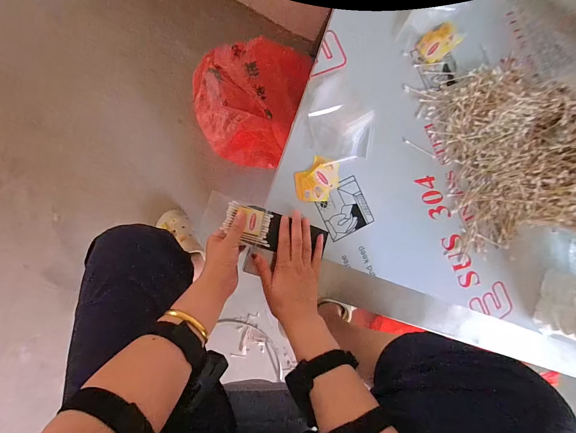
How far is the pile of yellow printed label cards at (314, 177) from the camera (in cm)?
50.2
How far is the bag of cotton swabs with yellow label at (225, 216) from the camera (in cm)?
46.1
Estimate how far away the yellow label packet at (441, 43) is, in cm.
56.6
